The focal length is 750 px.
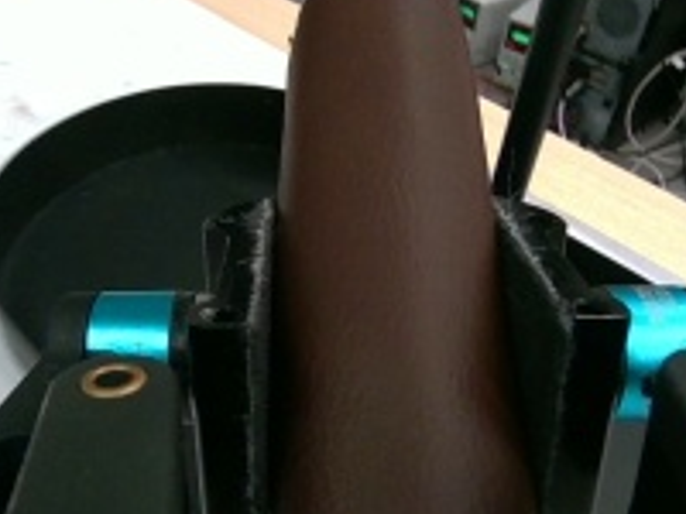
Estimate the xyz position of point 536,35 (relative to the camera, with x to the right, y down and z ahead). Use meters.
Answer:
(0.052, -0.060, 0.208)

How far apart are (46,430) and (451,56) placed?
3.59 inches

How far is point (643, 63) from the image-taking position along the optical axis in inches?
56.03

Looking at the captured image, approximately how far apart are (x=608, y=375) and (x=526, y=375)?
0.012 m

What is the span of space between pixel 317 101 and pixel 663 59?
1499 millimetres

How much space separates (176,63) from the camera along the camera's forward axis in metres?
0.382

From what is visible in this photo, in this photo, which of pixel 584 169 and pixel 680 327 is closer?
pixel 680 327

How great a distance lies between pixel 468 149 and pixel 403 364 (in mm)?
40

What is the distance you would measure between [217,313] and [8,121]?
0.296 meters

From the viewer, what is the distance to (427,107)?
0.114m

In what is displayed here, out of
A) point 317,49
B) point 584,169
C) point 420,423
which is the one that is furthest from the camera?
point 584,169

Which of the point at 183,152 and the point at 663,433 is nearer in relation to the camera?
the point at 663,433

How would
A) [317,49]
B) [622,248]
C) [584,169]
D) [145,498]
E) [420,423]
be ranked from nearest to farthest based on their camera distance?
[145,498] → [420,423] → [317,49] → [622,248] → [584,169]

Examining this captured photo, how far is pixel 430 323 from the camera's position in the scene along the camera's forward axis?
0.297 ft

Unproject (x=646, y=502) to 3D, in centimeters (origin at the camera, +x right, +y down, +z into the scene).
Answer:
(3.2, 2.6, 7.8)

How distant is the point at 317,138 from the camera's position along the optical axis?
0.117 m

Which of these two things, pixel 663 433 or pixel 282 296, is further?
pixel 282 296

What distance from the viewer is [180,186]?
0.301m

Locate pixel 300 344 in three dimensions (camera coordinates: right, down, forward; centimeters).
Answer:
(-0.5, 1.1, 9.4)

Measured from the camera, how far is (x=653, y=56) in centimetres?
142.7

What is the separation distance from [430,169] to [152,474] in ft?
0.199

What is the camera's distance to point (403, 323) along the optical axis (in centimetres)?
9.0

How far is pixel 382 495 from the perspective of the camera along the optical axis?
0.079m
